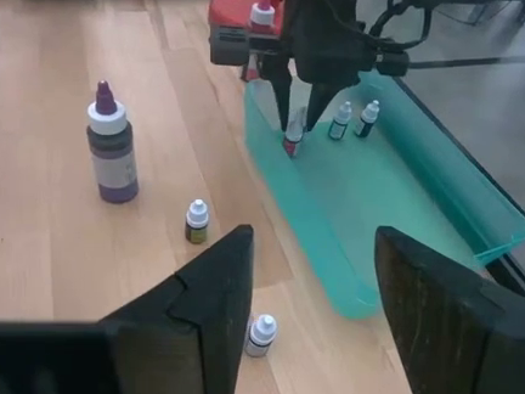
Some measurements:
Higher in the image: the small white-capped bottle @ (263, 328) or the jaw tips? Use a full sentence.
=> The jaw tips are higher in the image.
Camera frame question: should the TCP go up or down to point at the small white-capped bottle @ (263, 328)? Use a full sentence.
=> As shown by the wrist cam, the gripper reaches the small white-capped bottle @ (263, 328) in aim by moving down.
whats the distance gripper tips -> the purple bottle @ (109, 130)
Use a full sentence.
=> From the fingertips, the distance to the purple bottle @ (109, 130) comes to 24.4 centimeters.
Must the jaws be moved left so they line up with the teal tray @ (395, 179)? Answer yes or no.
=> no
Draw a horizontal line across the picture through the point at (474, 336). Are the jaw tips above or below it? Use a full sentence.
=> The jaw tips appear above the point at (474, 336) in the picture.
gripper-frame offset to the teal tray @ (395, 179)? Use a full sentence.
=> The fingertips will meet the teal tray @ (395, 179) after a gripper-frame move of 12.5 centimeters right, 9.9 centimeters down and 33.1 centimeters forward.
